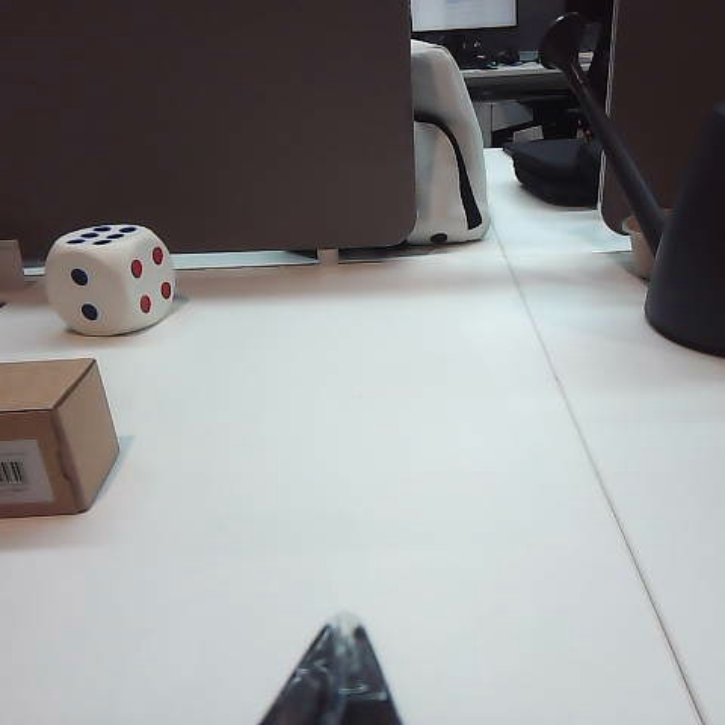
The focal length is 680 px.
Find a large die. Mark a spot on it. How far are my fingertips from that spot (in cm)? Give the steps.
Where the fingertips would meet: at (343, 627), depth ≈ 9.6 cm
Large die: at (107, 271), depth ≈ 58.6 cm
Forward = object depth - fingertip depth = 58.6 - 9.6 = 49.0 cm
Right of the fingertips ≈ -24.5 cm
Down from the fingertips ≈ -11.3 cm
Total distance = √(forward² + right² + down²) = √(49.0² + (-24.5)² + (-11.3)²) = 55.9 cm
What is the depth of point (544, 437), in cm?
44.2
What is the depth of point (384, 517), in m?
0.375
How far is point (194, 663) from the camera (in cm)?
29.2
